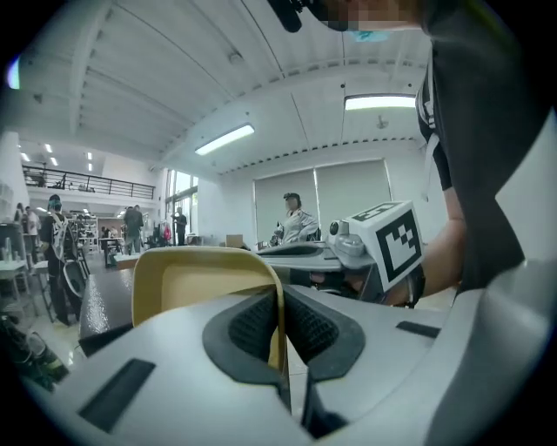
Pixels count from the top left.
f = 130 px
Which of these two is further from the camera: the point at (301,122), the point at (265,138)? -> the point at (265,138)
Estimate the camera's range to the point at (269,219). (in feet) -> 14.2 feet
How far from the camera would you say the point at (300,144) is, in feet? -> 10.2 feet
